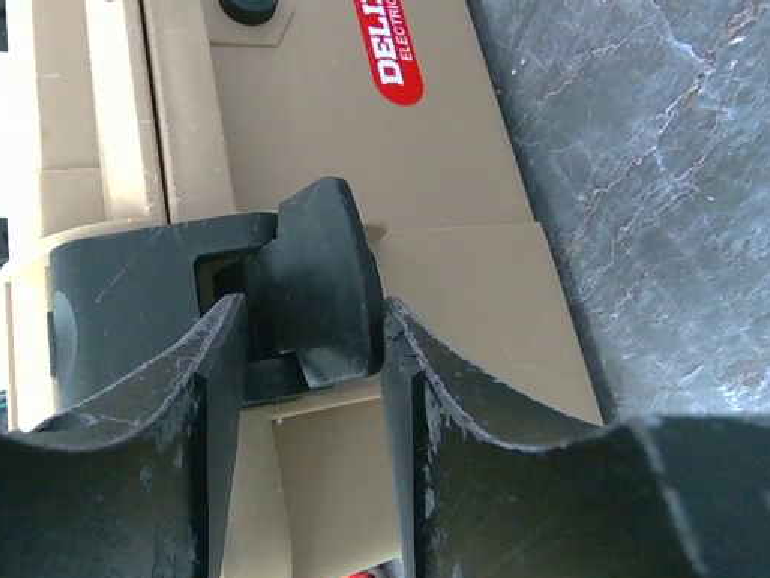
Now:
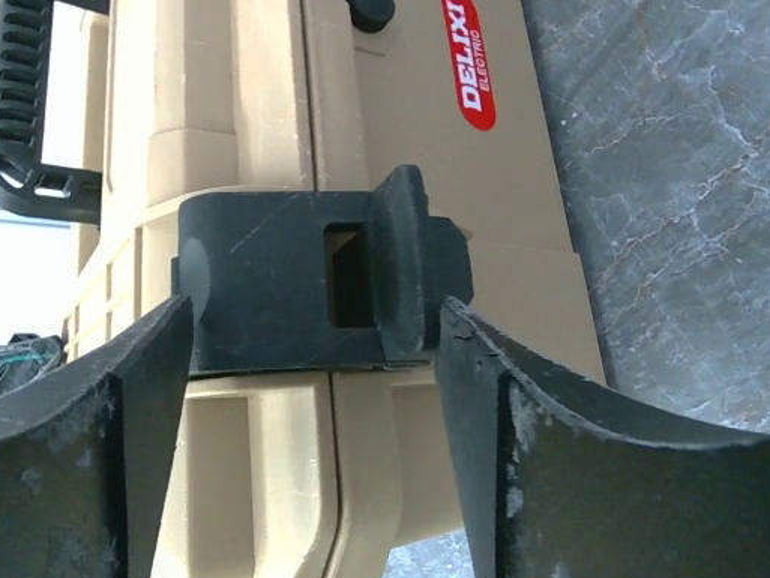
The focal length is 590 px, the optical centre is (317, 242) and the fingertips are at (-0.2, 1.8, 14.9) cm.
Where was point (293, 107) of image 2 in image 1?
[136, 130]
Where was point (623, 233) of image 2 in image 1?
[589, 185]
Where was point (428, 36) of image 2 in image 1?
[331, 14]
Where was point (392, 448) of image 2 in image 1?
[275, 490]
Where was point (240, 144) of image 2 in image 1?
[103, 177]
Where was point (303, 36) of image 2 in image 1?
[146, 50]
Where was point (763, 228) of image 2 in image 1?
[731, 157]
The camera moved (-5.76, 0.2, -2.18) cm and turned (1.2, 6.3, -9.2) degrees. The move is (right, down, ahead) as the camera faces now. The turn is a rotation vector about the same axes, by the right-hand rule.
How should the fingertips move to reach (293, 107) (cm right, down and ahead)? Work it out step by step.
In image 1: (136, 130)
Lens distortion: small
Without the rotation = (136, 130) rotated by (-1.2, -6.3, 9.2) degrees = (84, 105)
Disparity in x = 84 − 293 = -209 px
Pixels from centre = 84 − 317 = -233 px
Depth = (focal length × move right − pixels from centre × move ahead) ÷ disparity = (590 × (-5.76) − (-233) × (-2.18)) ÷ (-209) = (-3398.4 − 507.94) ÷ (-209) = -3906.34 ÷ (-209) = 18.7 cm
Right of the camera = (x − centre x) × depth ÷ focal length = (293 − 317) × 18.7 ÷ 590 = -0.8 cm
Down from the camera = (y − centre y) × depth ÷ focal length = (107 − 242) × 18.7 ÷ 590 = -4.3 cm
Offset = (right, down, depth) − fingertips = (-0.8, -4.3, 18.7) − (-0.2, 1.8, 14.9) = (-0.6, -6.1, 3.8) cm
Would closing now pinch that exact spot? no
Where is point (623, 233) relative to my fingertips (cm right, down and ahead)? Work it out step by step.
In image 1: (589, 185)
Lens distortion: small
Without the rotation = (589, 185) rotated by (-1.2, -6.3, 9.2) degrees = (518, 237)
Disparity in x = 518 − 623 = -105 px
Pixels from centre = 518 − 317 = 201 px
Depth = (focal length × move right − pixels from centre × move ahead) ÷ disparity = (590 × (-5.76) − 201 × (-2.18)) ÷ (-105) = (-3398.4 − (-438.18)) ÷ (-105) = -2960.22 ÷ (-105) = 28.2 cm
Right of the camera ≈ 14.8 cm
Down from the camera ≈ -0.4 cm
Offset = (right, down, depth) − fingertips = (14.8, -0.4, 28.2) − (-0.2, 1.8, 14.9) = (15.0, -2.2, 13.3) cm
Would closing now pinch that exact spot? no
